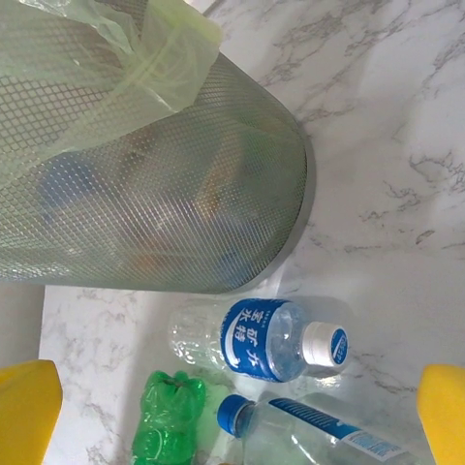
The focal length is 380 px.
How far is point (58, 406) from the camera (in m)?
0.09
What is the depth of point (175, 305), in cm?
45.0
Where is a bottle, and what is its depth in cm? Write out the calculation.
Pixel: (266, 339)
Edges: (256, 378), (260, 299)
Size in the image = sqrt((260 - 256)^2 + (378 - 299)^2) = 79 px
True size: about 5.9 cm
Depth = focal length * true size / size in the image = 380 * 5.9 / 79 = 28.4 cm
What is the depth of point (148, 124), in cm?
21.2
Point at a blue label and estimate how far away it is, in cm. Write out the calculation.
Pixel: (249, 317)
Edges: (247, 374), (256, 298)
Size in the image = sqrt((256 - 247)^2 + (374 - 298)^2) = 77 px
True size: about 5.8 cm
Depth = focal length * true size / size in the image = 380 * 5.8 / 77 = 28.6 cm
